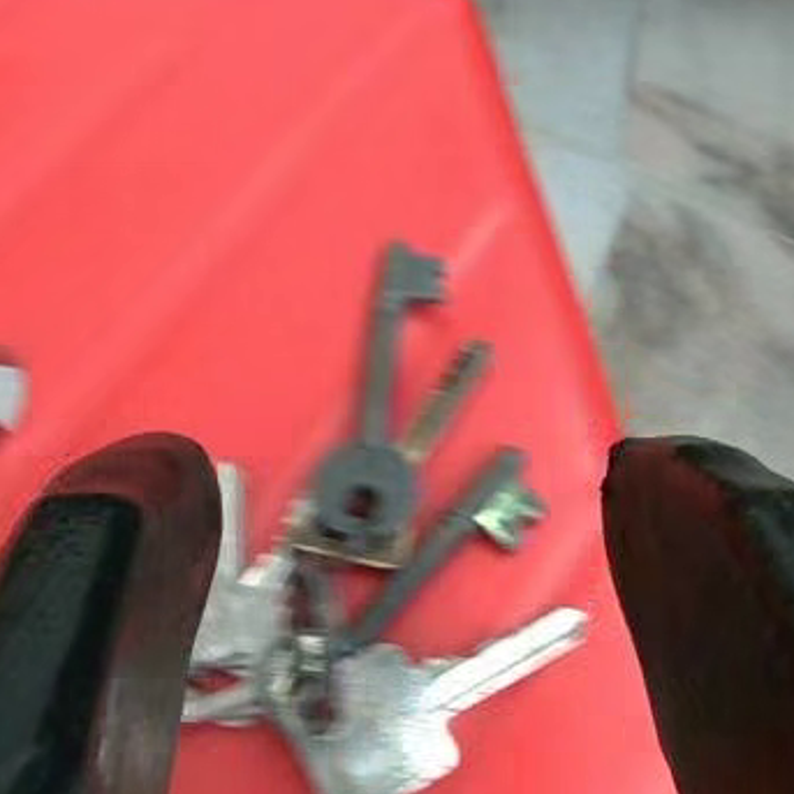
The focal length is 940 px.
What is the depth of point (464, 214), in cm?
19.3
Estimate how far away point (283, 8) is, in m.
0.22
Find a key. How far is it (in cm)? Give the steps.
Pixel: (383, 748)
Endpoints: (304, 768), (582, 611)
Span in the image = sqrt((582 - 304)^2 + (768 - 611)^2) = 319 px
Actual span: about 5.1 cm
Distance from the camera = focal length * actual span / span in the image = 940 * 5.1 / 319 = 15.0 cm
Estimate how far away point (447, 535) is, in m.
0.16
